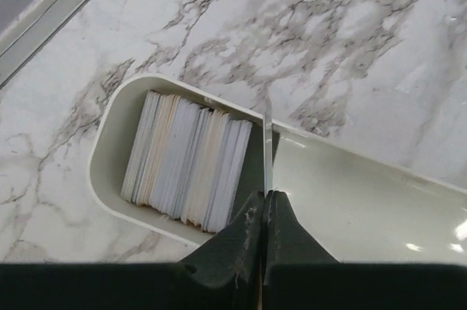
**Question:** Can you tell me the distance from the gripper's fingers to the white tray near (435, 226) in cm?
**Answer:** approx. 21.3 centimetres

